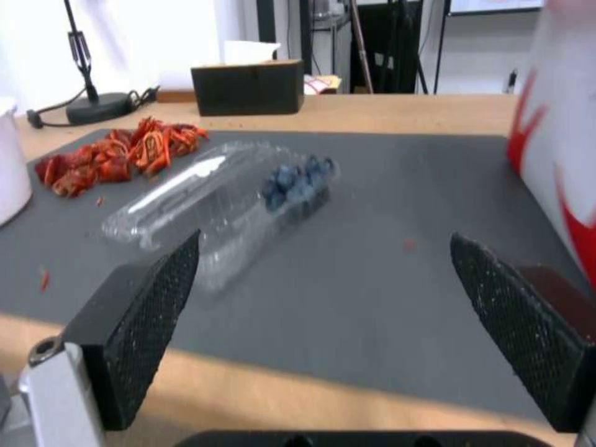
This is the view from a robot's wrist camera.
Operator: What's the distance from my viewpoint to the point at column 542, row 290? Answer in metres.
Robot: 0.079
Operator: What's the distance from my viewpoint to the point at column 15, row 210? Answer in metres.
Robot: 0.368
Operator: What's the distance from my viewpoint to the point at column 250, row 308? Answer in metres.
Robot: 0.240
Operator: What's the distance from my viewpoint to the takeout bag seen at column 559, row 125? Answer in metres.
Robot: 0.251
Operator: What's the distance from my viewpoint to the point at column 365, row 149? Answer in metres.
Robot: 0.468
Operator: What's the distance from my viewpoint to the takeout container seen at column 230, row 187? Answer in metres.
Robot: 0.378
